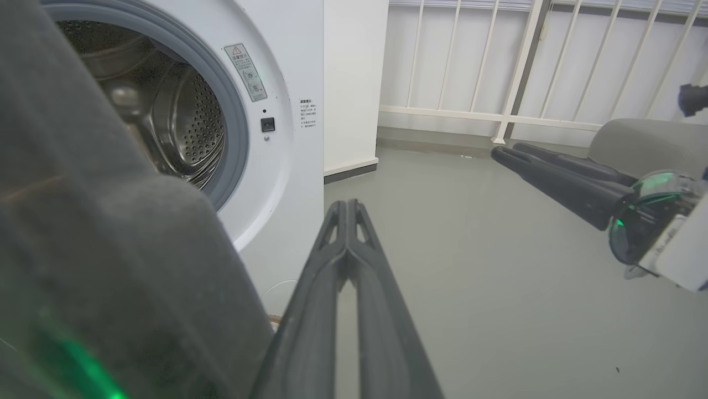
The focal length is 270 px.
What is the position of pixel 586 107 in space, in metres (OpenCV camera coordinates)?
(1.389, -0.498, 1.558)

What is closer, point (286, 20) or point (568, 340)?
point (286, 20)

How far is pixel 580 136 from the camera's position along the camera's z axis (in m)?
1.632

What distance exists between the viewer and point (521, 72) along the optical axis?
1543 millimetres

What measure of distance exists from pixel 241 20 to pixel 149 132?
19.00 inches

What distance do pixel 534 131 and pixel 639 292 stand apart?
1231mm

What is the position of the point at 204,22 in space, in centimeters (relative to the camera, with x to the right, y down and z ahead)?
(-18.6, -21.4, 34.0)

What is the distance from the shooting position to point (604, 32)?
4.470 ft

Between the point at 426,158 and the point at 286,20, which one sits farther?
the point at 426,158

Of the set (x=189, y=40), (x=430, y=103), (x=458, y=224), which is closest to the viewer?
(x=189, y=40)

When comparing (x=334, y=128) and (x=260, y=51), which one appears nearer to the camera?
(x=260, y=51)

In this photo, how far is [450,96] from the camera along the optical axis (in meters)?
1.812

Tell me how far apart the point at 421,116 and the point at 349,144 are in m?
0.921

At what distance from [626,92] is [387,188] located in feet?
4.886

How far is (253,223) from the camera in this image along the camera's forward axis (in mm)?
499

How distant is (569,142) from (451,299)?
156.5 centimetres

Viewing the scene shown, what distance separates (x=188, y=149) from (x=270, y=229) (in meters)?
0.415

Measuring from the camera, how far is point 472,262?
867 millimetres

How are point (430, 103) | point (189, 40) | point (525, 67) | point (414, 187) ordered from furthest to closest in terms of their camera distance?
point (430, 103)
point (525, 67)
point (414, 187)
point (189, 40)

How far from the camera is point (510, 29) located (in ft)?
4.940

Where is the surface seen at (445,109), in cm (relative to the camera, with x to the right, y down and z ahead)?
(64.8, -56.4, 186.7)

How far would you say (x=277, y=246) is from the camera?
538 mm

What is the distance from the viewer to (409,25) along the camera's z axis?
5.632ft
